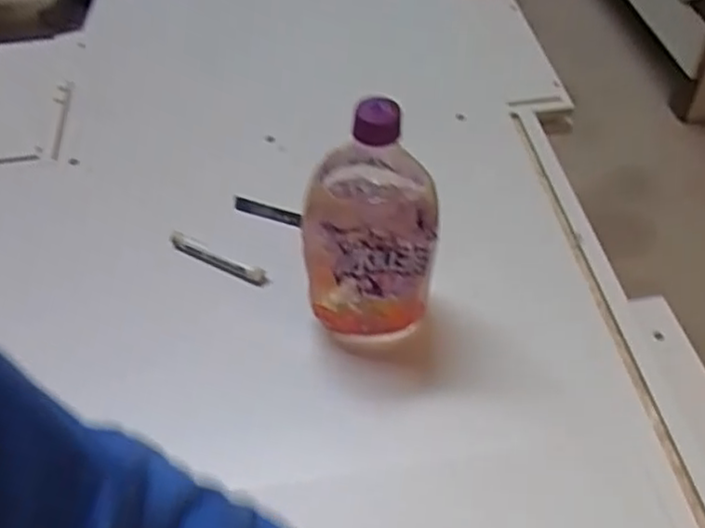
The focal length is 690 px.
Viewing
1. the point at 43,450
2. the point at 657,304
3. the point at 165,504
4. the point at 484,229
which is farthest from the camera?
the point at 657,304

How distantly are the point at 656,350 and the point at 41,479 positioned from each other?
2.506 ft

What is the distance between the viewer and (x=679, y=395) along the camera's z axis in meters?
0.786

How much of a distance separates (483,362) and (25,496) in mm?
376

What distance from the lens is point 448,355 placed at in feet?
1.806

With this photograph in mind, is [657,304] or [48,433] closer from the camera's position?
[48,433]

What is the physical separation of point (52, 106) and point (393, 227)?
92.3cm

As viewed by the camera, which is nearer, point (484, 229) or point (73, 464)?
point (73, 464)

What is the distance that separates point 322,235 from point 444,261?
0.234 meters

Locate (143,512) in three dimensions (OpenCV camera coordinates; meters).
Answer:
(-0.081, 0.097, 0.263)

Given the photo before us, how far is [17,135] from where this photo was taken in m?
1.207

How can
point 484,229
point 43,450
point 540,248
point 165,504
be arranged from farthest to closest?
point 484,229 → point 540,248 → point 165,504 → point 43,450

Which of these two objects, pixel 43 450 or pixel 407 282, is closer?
pixel 43 450

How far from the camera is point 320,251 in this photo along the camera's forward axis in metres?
0.493

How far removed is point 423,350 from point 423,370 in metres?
0.016

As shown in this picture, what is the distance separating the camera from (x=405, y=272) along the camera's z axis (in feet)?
1.603

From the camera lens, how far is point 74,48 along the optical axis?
1.163m

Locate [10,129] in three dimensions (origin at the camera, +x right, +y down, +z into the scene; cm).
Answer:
(-58.1, -22.6, 120.7)

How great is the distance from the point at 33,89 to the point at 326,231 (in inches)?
36.44

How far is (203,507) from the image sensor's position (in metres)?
0.287

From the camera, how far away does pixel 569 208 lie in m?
0.649

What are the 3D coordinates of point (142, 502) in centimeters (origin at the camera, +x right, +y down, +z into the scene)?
(-8.2, 9.3, 26.4)

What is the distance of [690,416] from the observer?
767 millimetres
